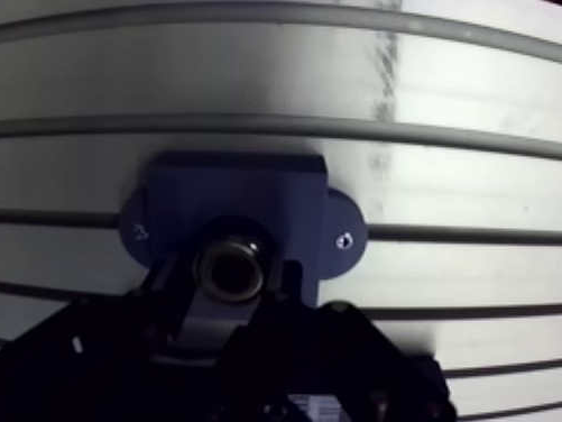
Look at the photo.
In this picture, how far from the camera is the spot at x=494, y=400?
About 25.7 centimetres from the camera.
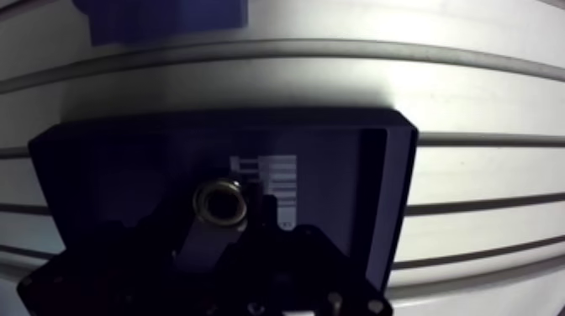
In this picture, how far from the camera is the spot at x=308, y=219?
About 19.2 centimetres from the camera.
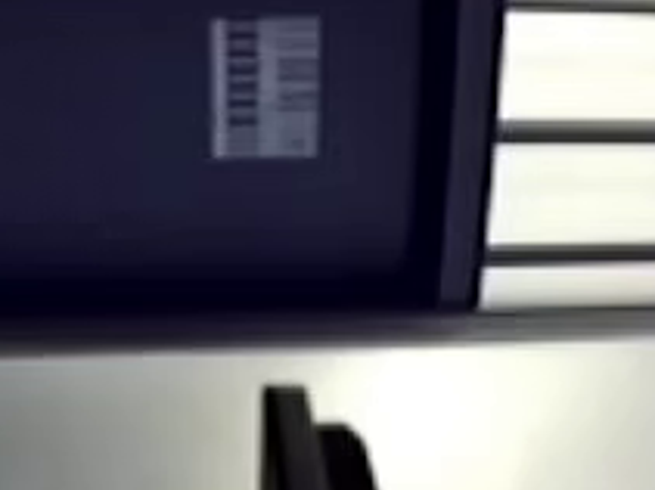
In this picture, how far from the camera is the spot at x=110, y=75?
About 39.1 centimetres from the camera.
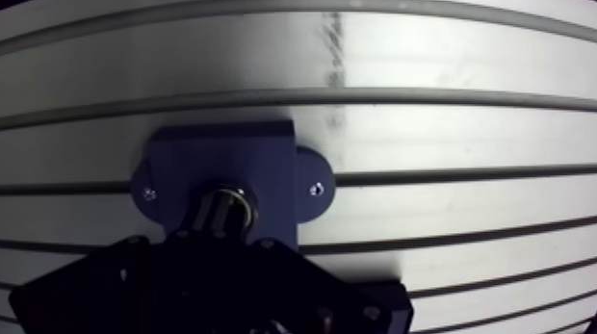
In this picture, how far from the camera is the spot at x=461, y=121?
About 20.2 centimetres from the camera.
